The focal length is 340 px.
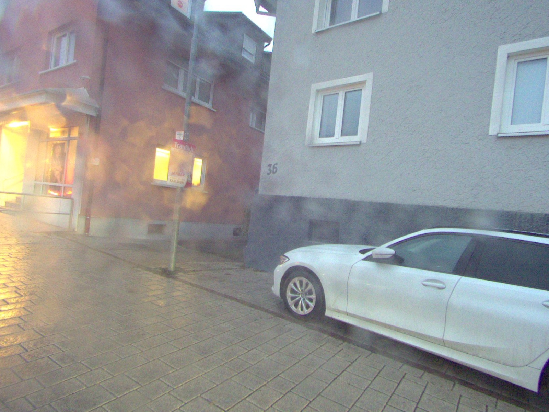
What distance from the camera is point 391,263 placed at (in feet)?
12.0

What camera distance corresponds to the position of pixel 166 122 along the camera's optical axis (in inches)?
463

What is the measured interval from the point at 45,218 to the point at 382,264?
35.7ft

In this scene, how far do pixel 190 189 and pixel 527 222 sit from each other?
555 cm

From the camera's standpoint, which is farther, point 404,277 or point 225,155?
point 225,155

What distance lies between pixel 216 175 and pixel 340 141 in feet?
26.4

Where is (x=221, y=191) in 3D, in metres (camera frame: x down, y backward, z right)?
(-0.58, -14.26, -2.24)

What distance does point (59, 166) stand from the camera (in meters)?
10.4

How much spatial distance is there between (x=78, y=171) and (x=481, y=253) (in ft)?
33.0

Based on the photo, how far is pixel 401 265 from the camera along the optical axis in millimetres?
3627

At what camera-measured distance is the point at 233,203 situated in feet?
48.9

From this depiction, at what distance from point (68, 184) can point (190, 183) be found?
18.2ft

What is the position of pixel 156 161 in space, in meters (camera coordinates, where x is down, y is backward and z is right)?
(-1.45, -11.61, -4.03)

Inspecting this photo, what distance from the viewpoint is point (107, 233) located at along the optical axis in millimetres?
10322

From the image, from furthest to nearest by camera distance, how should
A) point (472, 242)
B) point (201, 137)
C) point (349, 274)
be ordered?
1. point (201, 137)
2. point (349, 274)
3. point (472, 242)

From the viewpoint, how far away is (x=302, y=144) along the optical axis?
728 centimetres

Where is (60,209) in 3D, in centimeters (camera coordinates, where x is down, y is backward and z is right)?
(11, -1008, -639)

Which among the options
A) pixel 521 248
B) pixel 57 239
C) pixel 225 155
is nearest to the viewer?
pixel 521 248

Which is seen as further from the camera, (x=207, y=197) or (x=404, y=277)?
(x=207, y=197)

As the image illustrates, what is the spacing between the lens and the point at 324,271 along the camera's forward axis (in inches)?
164

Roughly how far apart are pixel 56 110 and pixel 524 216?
34.6 ft

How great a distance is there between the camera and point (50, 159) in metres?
11.7

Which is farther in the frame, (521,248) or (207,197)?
(207,197)
